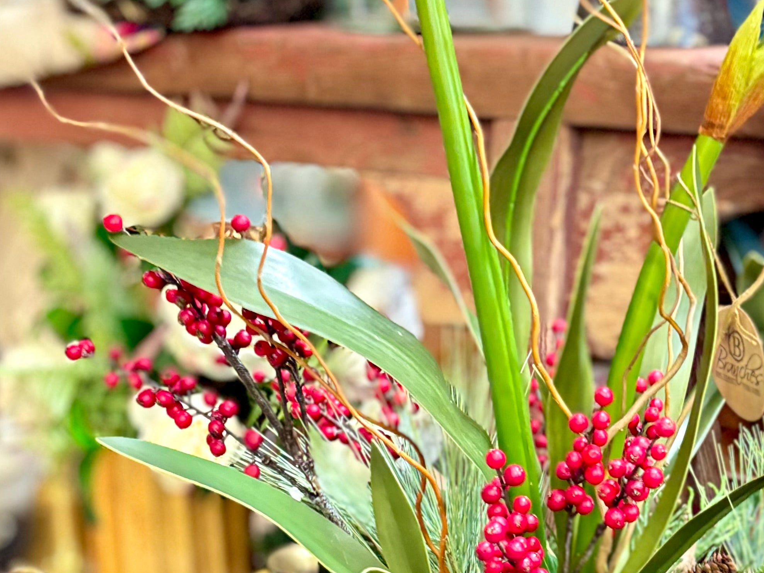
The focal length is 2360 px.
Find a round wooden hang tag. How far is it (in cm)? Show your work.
Location: (741, 364)
Edge pixels: (730, 304), (751, 420)
Span in pixels = √((751 − 730)² + (420 − 304)²) = 118 px
Physical span ≈ 5.8 cm
Depth = focal length × physical span / span in pixels = 2360 × 5.8 / 118 = 116.0 cm
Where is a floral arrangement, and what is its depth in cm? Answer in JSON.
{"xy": [557, 461], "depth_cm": 118.8}
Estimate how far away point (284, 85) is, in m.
1.555
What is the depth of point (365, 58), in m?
1.512
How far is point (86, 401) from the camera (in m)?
1.683
